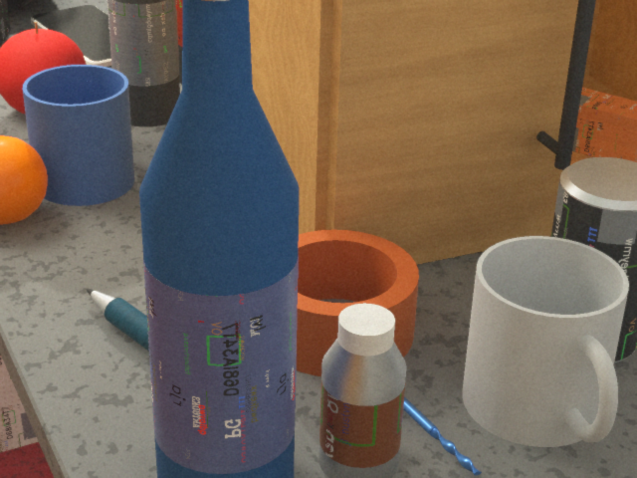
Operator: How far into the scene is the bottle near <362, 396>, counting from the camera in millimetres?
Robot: 605mm.
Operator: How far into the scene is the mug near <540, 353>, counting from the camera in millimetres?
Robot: 638mm.
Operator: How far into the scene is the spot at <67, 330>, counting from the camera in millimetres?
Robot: 760mm.
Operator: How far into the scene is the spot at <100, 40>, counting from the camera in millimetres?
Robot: 1187mm.
